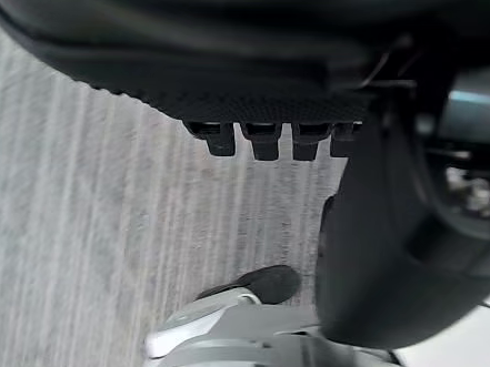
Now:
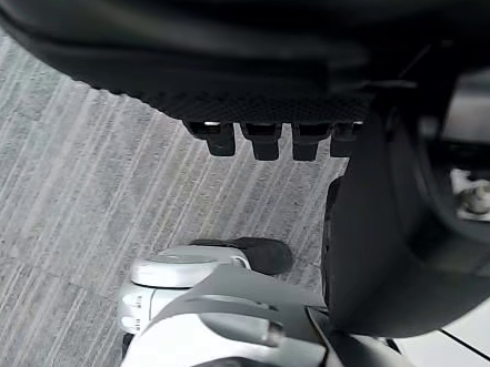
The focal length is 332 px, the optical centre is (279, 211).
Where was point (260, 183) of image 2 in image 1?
[243, 217]
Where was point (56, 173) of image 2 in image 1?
[54, 277]
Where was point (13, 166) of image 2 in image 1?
[15, 285]
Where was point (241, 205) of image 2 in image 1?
[233, 244]
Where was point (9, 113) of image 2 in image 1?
out of view
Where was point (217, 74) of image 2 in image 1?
on the gripper
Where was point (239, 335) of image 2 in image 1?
moved
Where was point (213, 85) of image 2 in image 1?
on the gripper
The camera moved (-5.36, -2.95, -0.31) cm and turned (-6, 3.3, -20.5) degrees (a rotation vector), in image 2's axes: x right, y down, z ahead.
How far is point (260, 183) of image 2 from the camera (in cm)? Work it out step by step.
Same point in image 1: (243, 217)
Lens distortion: small
Corrected for the turn = (243, 217) rotated by (6, -3.3, 20.5) degrees = (230, 166)
Disparity in x = 230 - 260 = -30 px
Pixels from centre = 230 - 279 = -49 px
Depth = (focal length * move right - pixels from centre * move ahead) / disparity = (332 * (-5.36) - (-49) * (-0.31)) / (-30) = (-1779.52 - 15.19) / (-30) = -1794.71 / (-30) = 59.8 cm
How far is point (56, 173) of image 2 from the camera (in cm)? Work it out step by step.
Same point in image 1: (54, 277)
Lens distortion: small
Corrected for the turn = (54, 277) rotated by (6, -3.3, 20.5) degrees = (23, 155)
Disparity in x = 23 - 56 = -33 px
Pixels from centre = 23 - 279 = -256 px
Depth = (focal length * move right - pixels from centre * move ahead) / disparity = (332 * (-5.36) - (-256) * (-0.31)) / (-33) = (-1779.52 - 79.36) / (-33) = -1858.88 / (-33) = 56.3 cm
